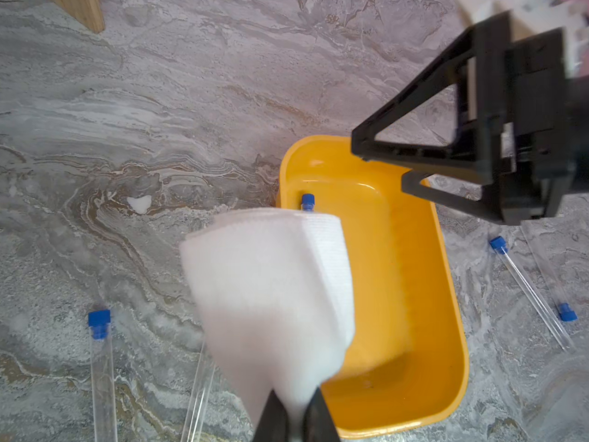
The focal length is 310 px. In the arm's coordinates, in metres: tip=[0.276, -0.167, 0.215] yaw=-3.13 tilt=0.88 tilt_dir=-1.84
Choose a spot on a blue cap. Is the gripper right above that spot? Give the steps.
Blue cap: pixel (101, 317)
Where the gripper would land: (225, 369)
Error right in the picture ≈ -0.103 m
Error up in the picture ≈ 0.039 m
Picture right, in the arm's axes = (cos(yaw), sin(yaw)) = (cos(-3.13), sin(-3.13)) = (-1.000, -0.012)
Picture up, in the arm's axes = (-sin(yaw), cos(yaw)) = (0.012, -1.000)
Move = error right × picture right + error up × picture up = -0.103 × (-1.000, -0.012) + 0.039 × (0.012, -1.000) = (0.103, -0.038) m
New position = tip + move = (0.276, -0.167) + (0.103, -0.038) = (0.379, -0.205) m
Distance to move = √(0.103² + (-0.038)²) = 0.110 m
Lined up (within 0.02 m)? 0.110 ≥ 0.02, so no
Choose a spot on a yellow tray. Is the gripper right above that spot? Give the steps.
Yellow tray: pixel (396, 388)
Where the gripper would land: (225, 369)
Error right in the picture ≈ 0.167 m
Error up in the picture ≈ -0.019 m
Picture right, in the arm's axes = (cos(yaw), sin(yaw)) = (cos(-3.13), sin(-3.13)) = (-1.000, -0.012)
Picture up, in the arm's axes = (-sin(yaw), cos(yaw)) = (0.012, -1.000)
Move = error right × picture right + error up × picture up = 0.167 × (-1.000, -0.012) + (-0.019) × (0.012, -1.000) = (-0.167, 0.017) m
New position = tip + move = (0.276, -0.167) + (-0.167, 0.017) = (0.109, -0.150) m
Distance to move = √((-0.167)² + 0.017²) = 0.168 m
Lined up (within 0.02 m)? 0.168 ≥ 0.02, so no
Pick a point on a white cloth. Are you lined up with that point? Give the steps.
White cloth: pixel (267, 272)
Where the gripper would land: (225, 369)
Error right in the picture ≈ -0.014 m (as if seen from straight overhead; perspective puts the point's pixel right of the landing spot)
Error up in the picture ≈ 0.033 m
Picture right, in the arm's axes = (cos(yaw), sin(yaw)) = (cos(-3.13), sin(-3.13)) = (-1.000, -0.012)
Picture up, in the arm's axes = (-sin(yaw), cos(yaw)) = (0.012, -1.000)
Move = error right × picture right + error up × picture up = -0.014 × (-1.000, -0.012) + 0.033 × (0.012, -1.000) = (0.014, -0.033) m
New position = tip + move = (0.276, -0.167) + (0.014, -0.033) = (0.290, -0.200) m
Distance to move = √(0.014² + (-0.033)²) = 0.036 m
Lined up (within 0.02 m)? 0.036 ≥ 0.02, so no
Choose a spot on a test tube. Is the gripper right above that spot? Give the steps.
Test tube: pixel (498, 242)
Where the gripper would land: (225, 369)
Error right in the picture ≈ 0.338 m
Error up in the picture ≈ 0.136 m
Picture right, in the arm's axes = (cos(yaw), sin(yaw)) = (cos(-3.13), sin(-3.13)) = (-1.000, -0.012)
Picture up, in the arm's axes = (-sin(yaw), cos(yaw)) = (0.012, -1.000)
Move = error right × picture right + error up × picture up = 0.338 × (-1.000, -0.012) + 0.136 × (0.012, -1.000) = (-0.336, -0.140) m
New position = tip + move = (0.276, -0.167) + (-0.336, -0.140) = (-0.060, -0.307) m
Distance to move = √((-0.336)² + (-0.140)²) = 0.364 m
Lined up (within 0.02 m)? 0.364 ≥ 0.02, so no
